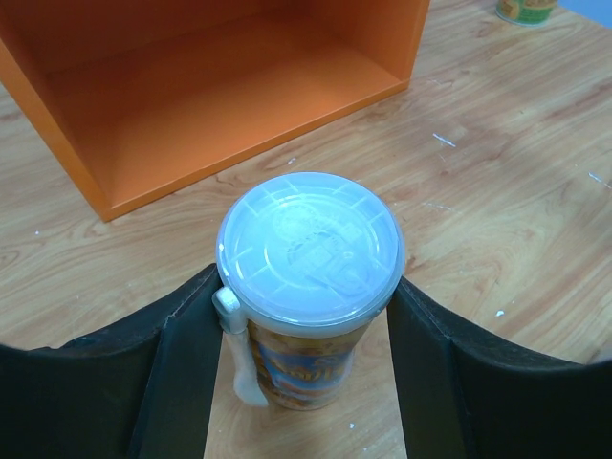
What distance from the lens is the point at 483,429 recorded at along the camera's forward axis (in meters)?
0.064

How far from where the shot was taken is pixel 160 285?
277 mm

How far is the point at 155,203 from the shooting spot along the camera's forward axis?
0.322 metres

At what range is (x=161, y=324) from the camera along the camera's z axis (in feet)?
0.288

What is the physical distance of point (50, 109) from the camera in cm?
23.5

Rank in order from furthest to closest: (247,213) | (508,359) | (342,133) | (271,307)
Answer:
(342,133) > (247,213) > (271,307) > (508,359)

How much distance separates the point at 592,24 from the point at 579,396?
2.245 feet

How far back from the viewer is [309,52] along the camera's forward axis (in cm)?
44.6

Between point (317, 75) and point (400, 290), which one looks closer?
point (400, 290)

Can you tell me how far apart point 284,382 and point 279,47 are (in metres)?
0.410

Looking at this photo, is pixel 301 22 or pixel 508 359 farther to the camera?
pixel 301 22

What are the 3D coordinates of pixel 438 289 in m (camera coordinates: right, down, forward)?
(0.095, 0.042, 0.279)

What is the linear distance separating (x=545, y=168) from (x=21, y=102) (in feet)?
1.372

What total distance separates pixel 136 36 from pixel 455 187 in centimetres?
39.8

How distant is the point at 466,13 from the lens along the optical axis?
0.540 m

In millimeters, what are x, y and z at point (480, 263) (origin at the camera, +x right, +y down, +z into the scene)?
(133, 24, 292)

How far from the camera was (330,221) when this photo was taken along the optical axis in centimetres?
13.4

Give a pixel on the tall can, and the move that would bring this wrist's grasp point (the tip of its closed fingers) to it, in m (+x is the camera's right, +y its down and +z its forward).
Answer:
[308,251], offset (0.000, -0.012, -0.023)
